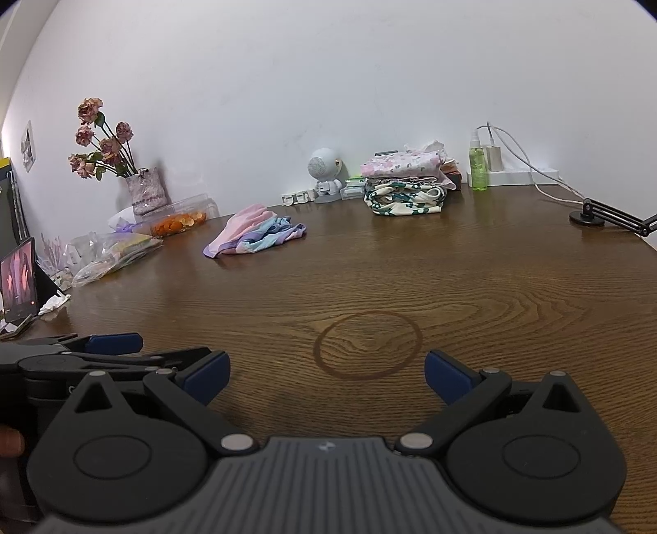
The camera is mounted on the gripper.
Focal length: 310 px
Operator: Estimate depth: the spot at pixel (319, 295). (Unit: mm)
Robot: Looks like 297 mm.
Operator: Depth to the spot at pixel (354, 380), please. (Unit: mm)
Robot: The camera is 182 mm from the spot at pixel (354, 380).
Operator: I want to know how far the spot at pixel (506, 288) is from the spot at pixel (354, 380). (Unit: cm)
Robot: The distance is about 15.5 cm.
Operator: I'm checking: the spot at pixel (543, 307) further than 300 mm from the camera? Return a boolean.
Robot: false
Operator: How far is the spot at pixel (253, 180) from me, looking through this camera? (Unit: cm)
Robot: I'd estimate 85.3 cm.
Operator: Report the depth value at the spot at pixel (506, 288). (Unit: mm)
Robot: 231 mm or so.
